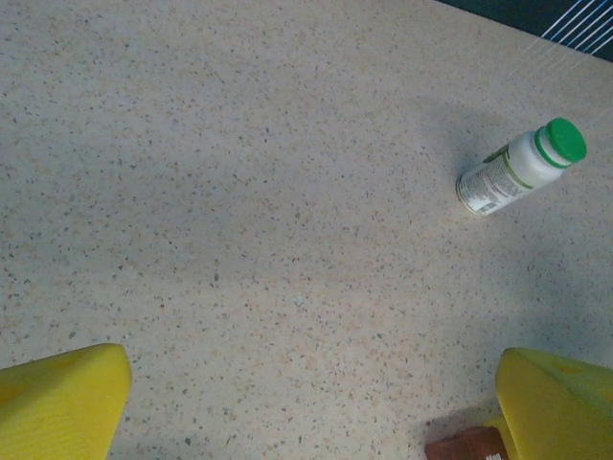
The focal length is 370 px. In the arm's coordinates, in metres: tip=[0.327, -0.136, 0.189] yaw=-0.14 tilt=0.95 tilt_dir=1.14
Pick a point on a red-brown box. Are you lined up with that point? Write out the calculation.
Red-brown box: pixel (469, 446)
Going straight down, the gripper lands at: (212, 384)
Error right in the image ≈ 0.181 m
Error up in the image ≈ -0.039 m
Image right, in the arm's axes = (cos(yaw), sin(yaw)) = (cos(-0.14), sin(-0.14)) = (0.990, -0.140)
Image up, in the arm's axes = (-sin(yaw), cos(yaw)) = (0.140, 0.990)
Move = error right * image right + error up * image up = 0.181 * (0.990, -0.140) + (-0.039) * (0.140, 0.990) = (0.174, -0.064) m
Target = tip + move = (0.327, -0.136) + (0.174, -0.064) = (0.501, -0.200) m
Distance to move = sqrt(0.174^2 + (-0.064)^2) = 0.185 m
Lined up (within 0.02 m)? 0.185 >= 0.02, so no
